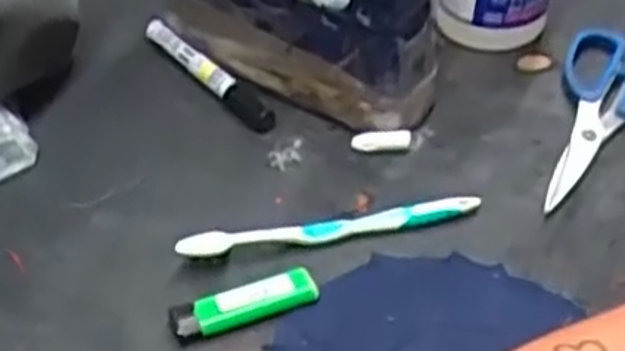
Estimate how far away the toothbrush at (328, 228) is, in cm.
55.1
